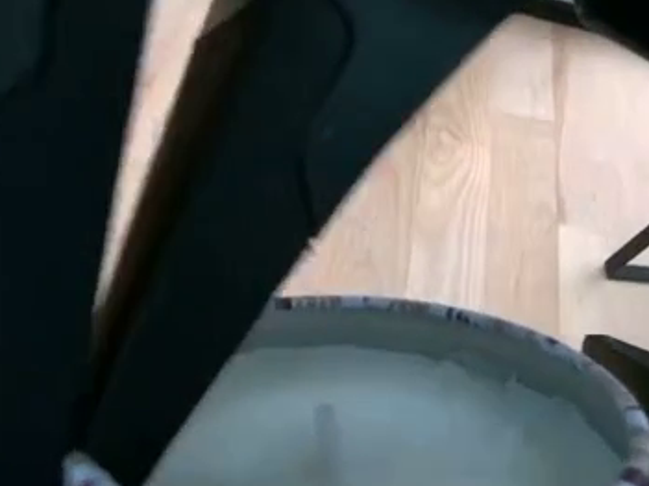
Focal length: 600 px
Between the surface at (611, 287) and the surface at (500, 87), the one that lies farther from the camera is the surface at (500, 87).
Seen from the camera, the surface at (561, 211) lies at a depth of 39.9 cm.
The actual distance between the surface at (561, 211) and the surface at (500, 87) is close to 11.3 cm.
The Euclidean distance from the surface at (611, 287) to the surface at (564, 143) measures 11.6 cm.
